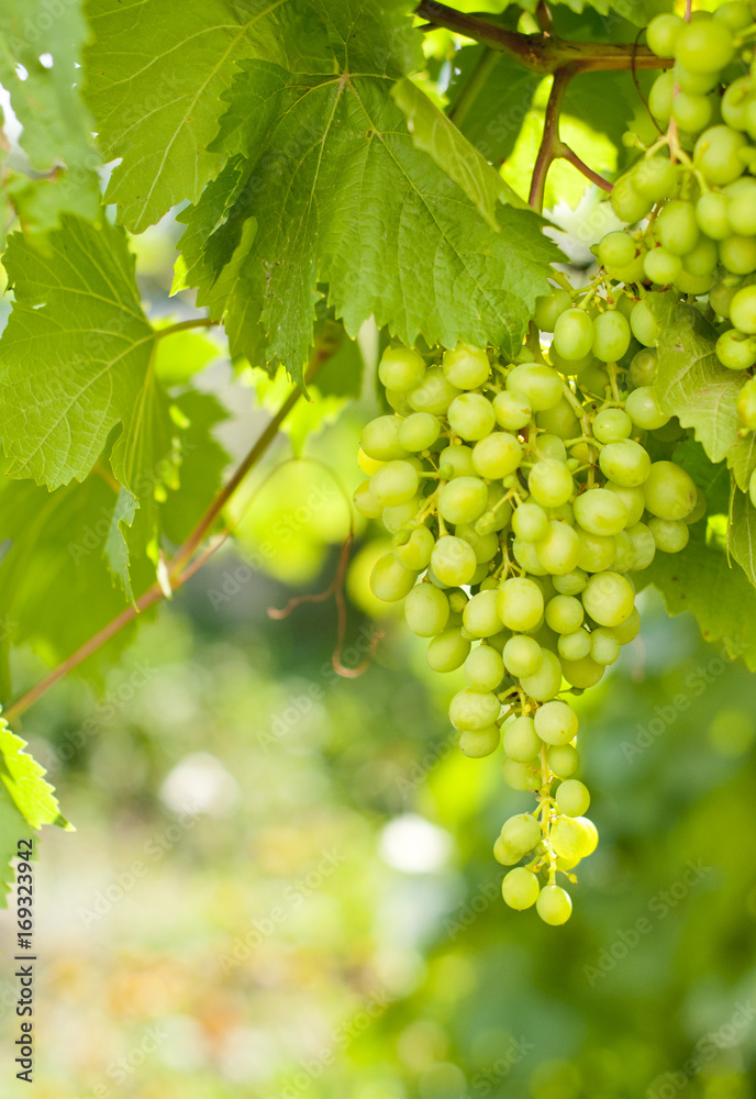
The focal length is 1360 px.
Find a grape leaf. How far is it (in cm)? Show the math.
Pixel: (453, 152)
Edges: (395, 84), (519, 208)
Size in the image = √((519 − 395)² + (208 − 84)²) = 175 px
True size ≈ 5.4 cm
Distance = focal length × true size / size in the image = 1360 × 5.4 / 175 = 42.0 cm
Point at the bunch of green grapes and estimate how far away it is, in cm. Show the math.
Pixel: (526, 547)
Edges: (522, 908), (540, 301)
Size in the image = √((540 − 522)² + (908 − 301)²) = 607 px
True size ≈ 20.2 cm
Distance = focal length × true size / size in the image = 1360 × 20.2 / 607 = 45.3 cm
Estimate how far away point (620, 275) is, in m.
0.44
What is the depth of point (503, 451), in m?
0.44
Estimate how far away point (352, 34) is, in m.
0.46
